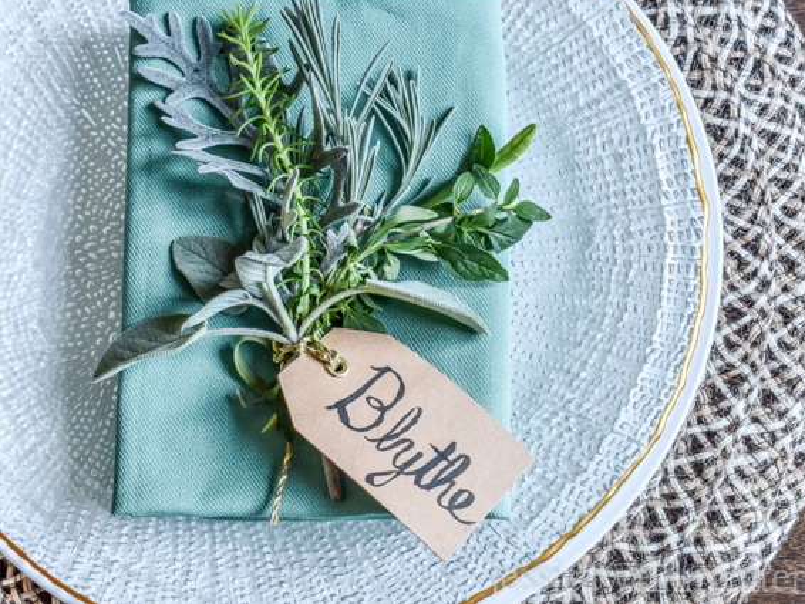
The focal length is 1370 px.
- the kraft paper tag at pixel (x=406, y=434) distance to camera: 16.9 inches.
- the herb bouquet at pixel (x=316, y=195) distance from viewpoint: 17.8 inches.
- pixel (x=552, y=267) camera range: 19.2 inches.
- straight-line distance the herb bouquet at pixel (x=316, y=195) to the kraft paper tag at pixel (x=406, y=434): 3.4 inches.
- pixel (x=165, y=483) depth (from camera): 17.7 inches.
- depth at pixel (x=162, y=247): 17.9 inches.
